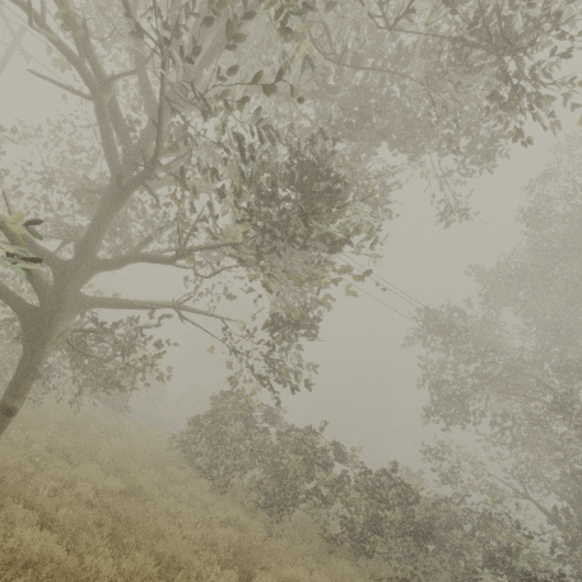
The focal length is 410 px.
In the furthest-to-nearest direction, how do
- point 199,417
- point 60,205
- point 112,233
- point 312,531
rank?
1. point 199,417
2. point 312,531
3. point 112,233
4. point 60,205

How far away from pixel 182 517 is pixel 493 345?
14.9 meters

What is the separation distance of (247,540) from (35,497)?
166 inches

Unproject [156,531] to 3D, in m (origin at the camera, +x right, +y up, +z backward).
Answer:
(-2.39, -4.25, -6.72)

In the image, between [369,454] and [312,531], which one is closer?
[312,531]

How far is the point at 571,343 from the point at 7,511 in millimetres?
17666

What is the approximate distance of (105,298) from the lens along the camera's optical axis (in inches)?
298

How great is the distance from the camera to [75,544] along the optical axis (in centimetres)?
571

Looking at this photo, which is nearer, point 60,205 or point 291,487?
point 60,205

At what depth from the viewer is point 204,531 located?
25.9 feet

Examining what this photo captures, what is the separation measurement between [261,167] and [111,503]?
21.2 feet

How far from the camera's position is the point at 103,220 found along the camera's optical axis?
25.3 feet

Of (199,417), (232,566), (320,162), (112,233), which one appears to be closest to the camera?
(320,162)

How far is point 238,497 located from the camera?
12.0 m

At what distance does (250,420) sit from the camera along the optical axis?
14.7m

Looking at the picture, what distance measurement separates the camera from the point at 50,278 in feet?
33.3

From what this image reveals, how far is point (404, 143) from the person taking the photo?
9291 millimetres

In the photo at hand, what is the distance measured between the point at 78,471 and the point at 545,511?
525 inches

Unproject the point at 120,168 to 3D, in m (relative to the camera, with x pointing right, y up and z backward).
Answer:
(-3.36, 2.36, -7.94)

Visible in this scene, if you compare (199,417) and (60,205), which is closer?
(60,205)

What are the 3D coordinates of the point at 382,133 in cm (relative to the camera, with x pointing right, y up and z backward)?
(184, 321, -882)

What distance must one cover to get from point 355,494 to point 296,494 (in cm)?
191
